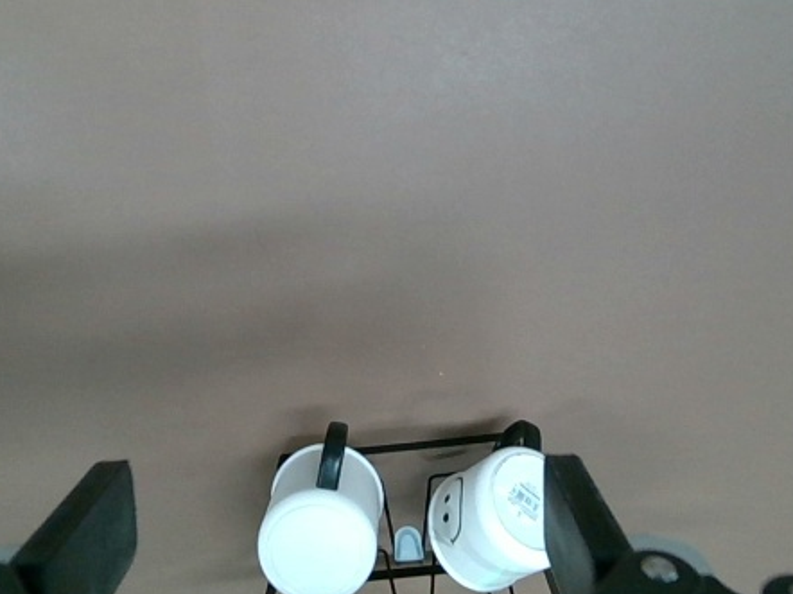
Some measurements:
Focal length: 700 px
| required lateral move for the cup at [320, 523] | Left |
| the cup at [320, 523] up/down from approach axis (gripper frame) | Down: 197 millimeters |
| the cup at [320, 523] forward separation from the gripper tips along the gripper's axis | 311 millimeters |
